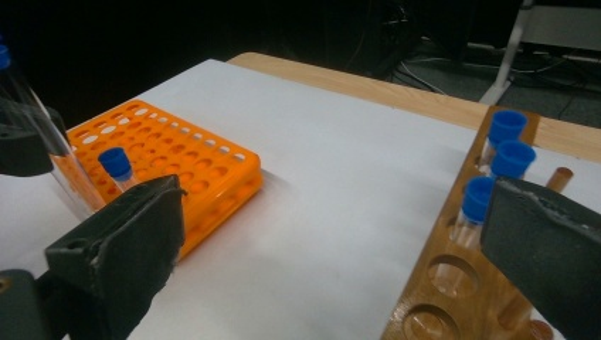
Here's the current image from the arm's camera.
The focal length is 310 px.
Give me the range from the camera to the surface at (x=77, y=85). Give it in centimeters. A rough figure will do.
Answer: 95 cm
What depth would a depth sensor at the camera report for the surface at (x=547, y=20) (centimeters)? A rough figure will do.
Answer: 128 cm
Let me know the depth of the surface at (x=476, y=303). Give it in centimeters. A rough figure will do.
Answer: 14 cm
Say which is more distant from the camera: the surface at (x=281, y=279) or the surface at (x=316, y=125).
Answer: The surface at (x=316, y=125)
Pick the nearer of the surface at (x=162, y=155) and the surface at (x=474, y=123).
Answer: The surface at (x=162, y=155)
what's the real distance the surface at (x=77, y=85) to the surface at (x=547, y=20)
Give it in centimeters. A rough figure will do.
Answer: 180 cm
